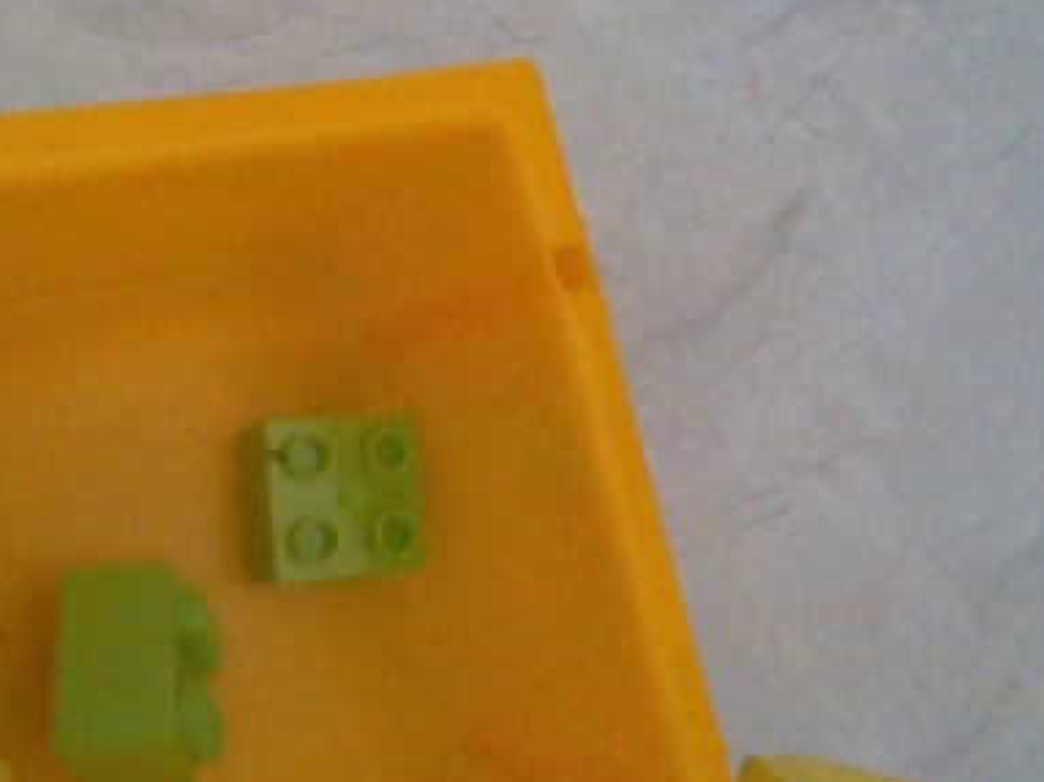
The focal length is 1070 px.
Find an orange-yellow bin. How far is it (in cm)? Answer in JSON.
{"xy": [614, 459], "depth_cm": 16.7}
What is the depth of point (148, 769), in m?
0.18
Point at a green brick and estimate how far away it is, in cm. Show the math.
Location: (339, 497)
Endpoints: (252, 502), (423, 497)
Size in pixels = √((423 − 252)² + (502 − 497)²) = 171 px
Real size ≈ 3.4 cm
Distance from the camera = focal length × real size / size in pixels = 1070 × 3.4 / 171 = 21.3 cm
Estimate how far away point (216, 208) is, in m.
0.17
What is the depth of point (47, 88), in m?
0.22
